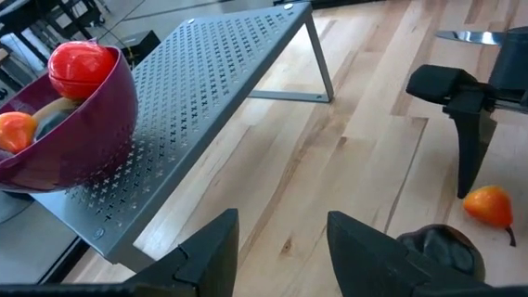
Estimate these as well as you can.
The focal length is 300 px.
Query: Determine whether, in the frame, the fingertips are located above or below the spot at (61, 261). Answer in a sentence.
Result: In the frame, the fingertips are above the spot at (61, 261).
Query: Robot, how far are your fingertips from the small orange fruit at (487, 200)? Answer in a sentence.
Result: Measured at the fingertips, my distance to the small orange fruit at (487, 200) is 209 millimetres.
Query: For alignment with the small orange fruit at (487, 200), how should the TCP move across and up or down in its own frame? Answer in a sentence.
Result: The sideways and vertical offset from the gripper's axis to the small orange fruit at (487, 200) is 170 millimetres right and 46 millimetres down.
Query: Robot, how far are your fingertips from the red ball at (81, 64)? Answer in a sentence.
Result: Measured at the fingertips, my distance to the red ball at (81, 64) is 228 millimetres.
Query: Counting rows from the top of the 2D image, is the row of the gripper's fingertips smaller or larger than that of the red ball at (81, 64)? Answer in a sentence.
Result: The row number is larger for the gripper's fingertips.
